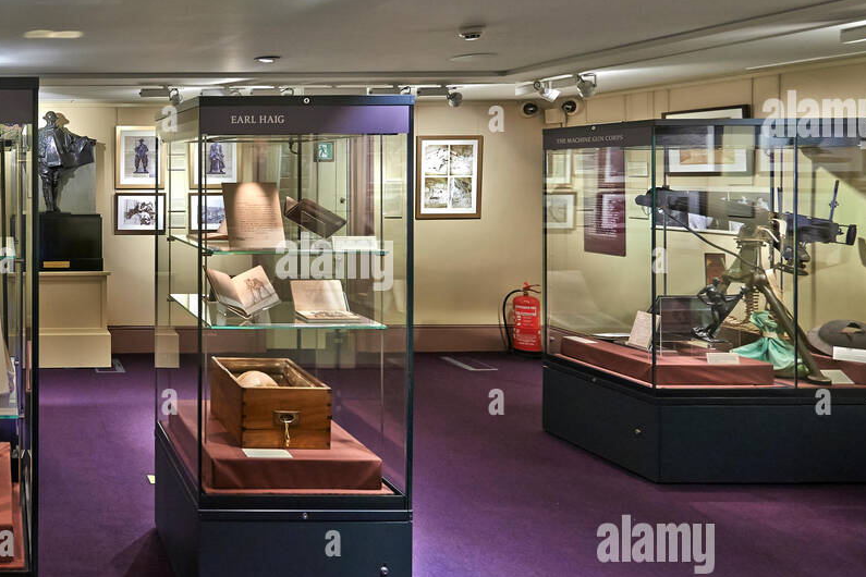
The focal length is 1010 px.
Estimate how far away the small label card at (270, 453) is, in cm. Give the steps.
Edge pixels: (242, 453), (291, 454)
Real size ≈ 17.0 cm
Size in the image = √((291 − 242)² + (454 − 453)²) = 49 px
Distance = focal length × real size ÷ size in the image = 1010 × 17.0 ÷ 49 = 350.4 cm
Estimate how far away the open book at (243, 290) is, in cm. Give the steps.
Edge pixels: (214, 290), (276, 291)
Real size ≈ 21.6 cm
Size in the image = √((276 − 214)² + (291 − 290)²) = 62 px
Distance = focal length × real size ÷ size in the image = 1010 × 21.6 ÷ 62 = 351.9 cm
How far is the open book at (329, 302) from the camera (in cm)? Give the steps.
Edge pixels: (289, 282), (360, 317)
Real size ≈ 27.5 cm
Size in the image = √((360 − 289)² + (317 − 282)²) = 79 px
Distance = focal length × real size ÷ size in the image = 1010 × 27.5 ÷ 79 = 351.6 cm
